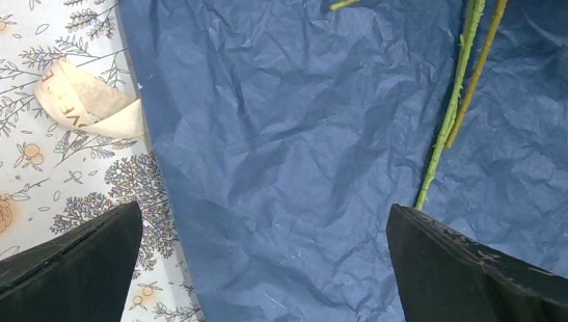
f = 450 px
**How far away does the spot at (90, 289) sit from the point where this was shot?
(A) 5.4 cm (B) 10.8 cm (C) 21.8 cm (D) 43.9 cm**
B

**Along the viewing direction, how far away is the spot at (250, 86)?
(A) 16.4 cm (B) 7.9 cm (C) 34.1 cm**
C

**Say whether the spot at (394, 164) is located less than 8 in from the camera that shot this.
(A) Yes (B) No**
B

